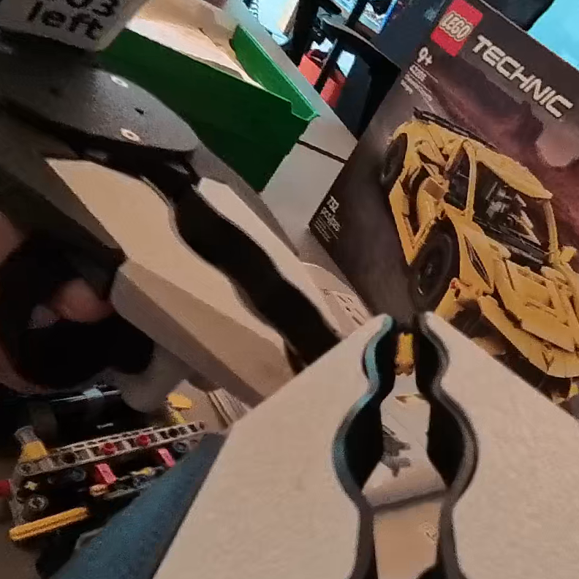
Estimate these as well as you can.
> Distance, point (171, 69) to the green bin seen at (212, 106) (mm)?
Roughly 46 mm.
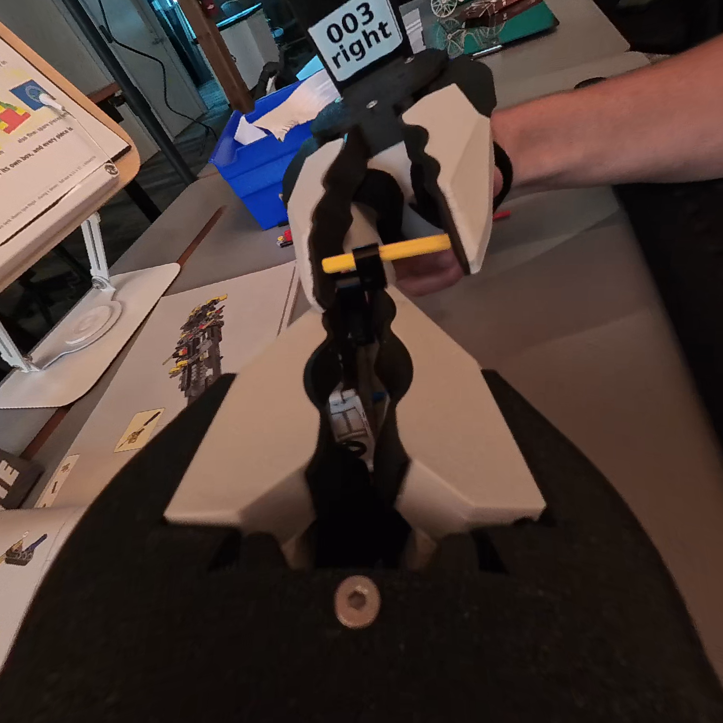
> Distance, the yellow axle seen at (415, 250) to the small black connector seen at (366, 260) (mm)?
Roughly 16 mm.
